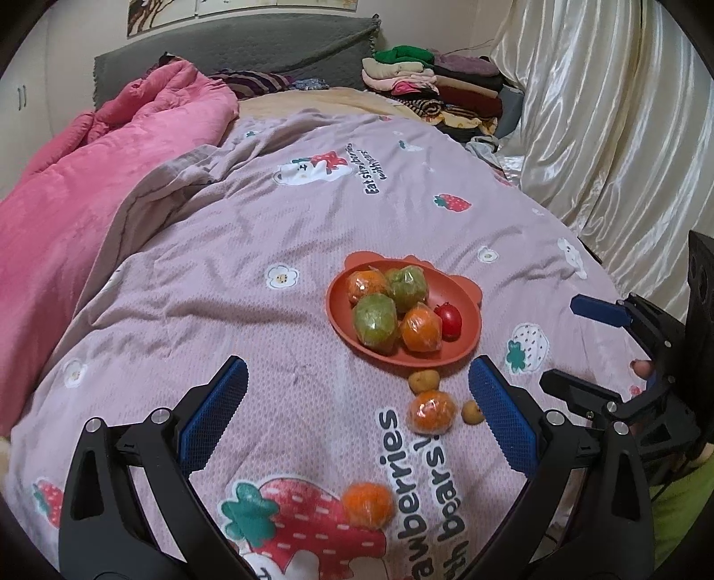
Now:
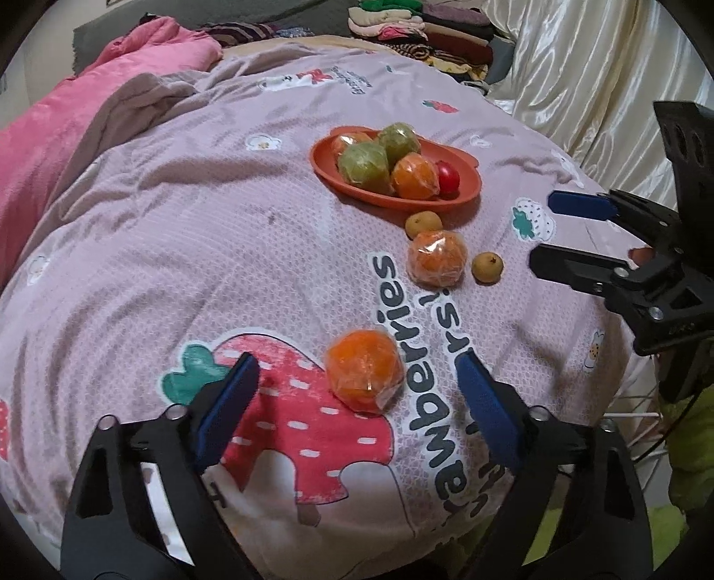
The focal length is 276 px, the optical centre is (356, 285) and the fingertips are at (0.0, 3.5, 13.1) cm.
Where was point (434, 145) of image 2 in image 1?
[442, 275]
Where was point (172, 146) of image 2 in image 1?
[193, 269]
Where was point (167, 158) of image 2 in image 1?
[192, 291]
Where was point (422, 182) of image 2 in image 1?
[426, 341]
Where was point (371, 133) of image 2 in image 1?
[383, 264]
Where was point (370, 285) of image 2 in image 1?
[376, 437]
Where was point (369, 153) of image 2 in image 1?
[380, 316]
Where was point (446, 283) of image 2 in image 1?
[437, 432]
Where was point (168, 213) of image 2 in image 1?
[200, 353]
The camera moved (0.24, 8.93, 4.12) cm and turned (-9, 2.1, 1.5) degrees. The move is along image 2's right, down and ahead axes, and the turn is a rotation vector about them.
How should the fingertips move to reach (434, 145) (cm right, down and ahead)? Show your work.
Same point in image 1: (442, 275)
Lens distortion: too large to triangulate
Depth by eye ≈ 25.9 cm
Right of the camera ≈ 8.3 cm
Down from the camera ≈ -15.0 cm
From the fingertips = (right, down, depth) - fingertips = (8.3, -15.0, 25.9) - (0.0, 3.5, 13.1) = (8.3, -18.5, 12.8) cm
Would closing now pinch that exact spot? no
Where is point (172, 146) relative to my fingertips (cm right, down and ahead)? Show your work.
Same point in image 1: (193, 269)
Lens distortion: too large to triangulate
Depth by eye ≈ 20.3 cm
Right of the camera ≈ -18.5 cm
Down from the camera ≈ -14.0 cm
From the fingertips = (right, down, depth) - fingertips = (-18.5, -14.0, 20.3) - (0.0, 3.5, 13.1) = (-18.5, -17.5, 7.2) cm
Would closing now pinch that exact spot? no
